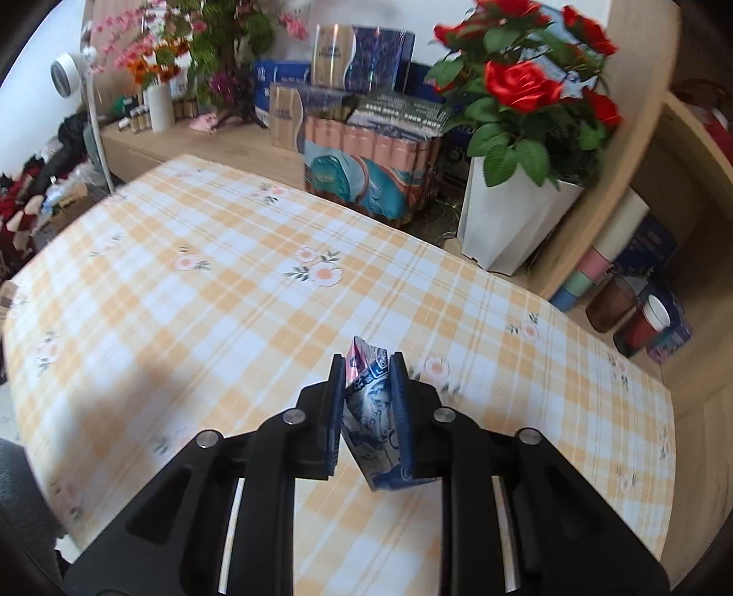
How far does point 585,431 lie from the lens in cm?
22.8

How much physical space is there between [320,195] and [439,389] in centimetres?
35.7

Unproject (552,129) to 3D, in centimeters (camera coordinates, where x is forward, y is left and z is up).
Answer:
(22.4, -20.7, 18.4)

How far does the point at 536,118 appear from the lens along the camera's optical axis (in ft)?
0.72

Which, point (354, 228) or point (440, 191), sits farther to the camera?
point (440, 191)

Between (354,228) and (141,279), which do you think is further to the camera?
(354,228)

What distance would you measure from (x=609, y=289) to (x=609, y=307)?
0.099 feet

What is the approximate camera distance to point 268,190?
1.384 feet

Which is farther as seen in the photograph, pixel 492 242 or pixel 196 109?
pixel 196 109

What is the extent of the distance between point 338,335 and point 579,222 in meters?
0.34

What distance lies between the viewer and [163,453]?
0.16m

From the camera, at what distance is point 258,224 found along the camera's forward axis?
360mm

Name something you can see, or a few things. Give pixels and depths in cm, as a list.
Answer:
- flattened can [374,412]: 11.0 cm

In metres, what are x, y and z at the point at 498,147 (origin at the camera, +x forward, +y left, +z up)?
(0.229, -0.128, 0.143)

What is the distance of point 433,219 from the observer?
0.49 metres

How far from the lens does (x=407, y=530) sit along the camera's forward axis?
0.16 metres

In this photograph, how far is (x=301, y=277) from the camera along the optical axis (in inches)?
12.20

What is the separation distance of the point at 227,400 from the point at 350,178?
34.3 cm
